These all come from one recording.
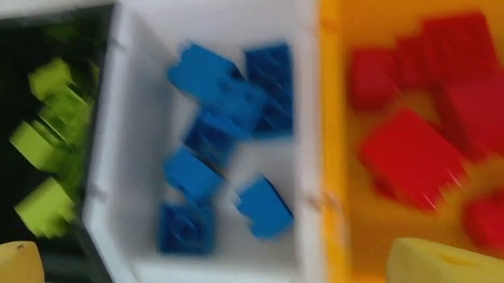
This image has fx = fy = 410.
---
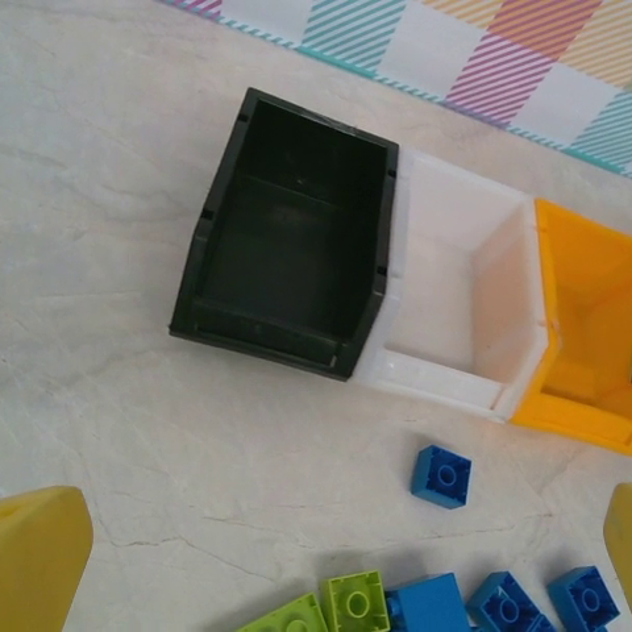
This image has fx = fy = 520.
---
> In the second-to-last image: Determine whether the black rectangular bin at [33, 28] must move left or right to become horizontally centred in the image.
right
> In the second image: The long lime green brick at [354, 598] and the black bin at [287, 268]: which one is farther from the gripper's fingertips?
the black bin
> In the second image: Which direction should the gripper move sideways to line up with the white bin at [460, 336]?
right
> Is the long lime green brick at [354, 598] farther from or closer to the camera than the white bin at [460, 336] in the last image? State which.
closer
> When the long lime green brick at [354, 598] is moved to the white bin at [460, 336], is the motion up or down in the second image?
up
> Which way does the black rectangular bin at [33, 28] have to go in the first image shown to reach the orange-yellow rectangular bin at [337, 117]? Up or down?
down
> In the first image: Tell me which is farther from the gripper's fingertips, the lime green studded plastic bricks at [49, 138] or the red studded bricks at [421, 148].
the lime green studded plastic bricks
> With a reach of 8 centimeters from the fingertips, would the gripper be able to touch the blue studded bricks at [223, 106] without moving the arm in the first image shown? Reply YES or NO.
NO
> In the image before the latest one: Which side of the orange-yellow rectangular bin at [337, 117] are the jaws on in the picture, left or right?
left
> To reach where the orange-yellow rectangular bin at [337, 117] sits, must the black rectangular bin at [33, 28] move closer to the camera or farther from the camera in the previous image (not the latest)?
closer
